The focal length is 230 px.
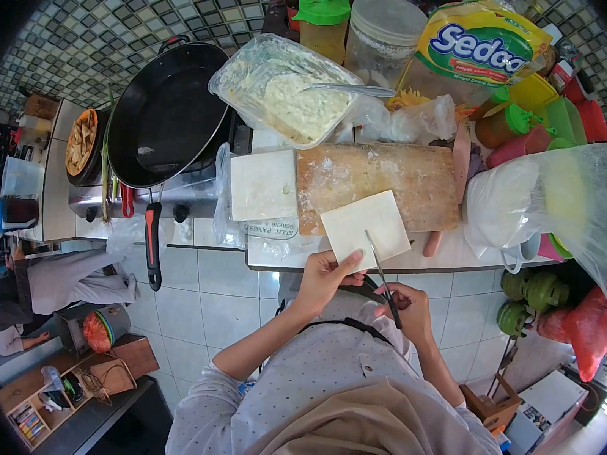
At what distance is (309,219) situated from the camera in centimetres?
32.7

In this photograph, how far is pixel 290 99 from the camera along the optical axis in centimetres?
26.0

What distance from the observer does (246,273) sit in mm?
1335

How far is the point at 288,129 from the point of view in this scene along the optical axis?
0.861ft

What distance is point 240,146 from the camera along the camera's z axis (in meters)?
0.466

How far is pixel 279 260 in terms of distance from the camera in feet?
1.287

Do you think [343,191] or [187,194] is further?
[187,194]

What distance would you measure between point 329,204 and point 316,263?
0.084 metres

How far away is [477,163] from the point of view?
0.317 metres

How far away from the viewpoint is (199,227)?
60.4 centimetres

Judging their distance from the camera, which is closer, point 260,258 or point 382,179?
point 382,179

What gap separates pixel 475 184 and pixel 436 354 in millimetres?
285

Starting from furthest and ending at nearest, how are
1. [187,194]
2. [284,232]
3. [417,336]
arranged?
[187,194] > [284,232] > [417,336]

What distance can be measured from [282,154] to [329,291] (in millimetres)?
211

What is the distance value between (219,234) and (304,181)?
0.694 ft

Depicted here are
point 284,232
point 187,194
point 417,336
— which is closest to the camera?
point 417,336

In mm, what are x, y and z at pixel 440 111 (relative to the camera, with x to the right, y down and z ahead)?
(177, -154, 239)

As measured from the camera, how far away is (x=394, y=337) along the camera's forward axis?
0.379 meters

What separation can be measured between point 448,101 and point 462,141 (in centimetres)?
12.3

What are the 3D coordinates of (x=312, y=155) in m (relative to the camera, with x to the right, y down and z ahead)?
(0.012, -0.104, 0.324)

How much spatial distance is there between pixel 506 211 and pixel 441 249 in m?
0.146

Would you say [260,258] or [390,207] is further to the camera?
[260,258]

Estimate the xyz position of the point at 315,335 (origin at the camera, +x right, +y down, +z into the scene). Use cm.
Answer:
(1.6, 16.1, 32.3)
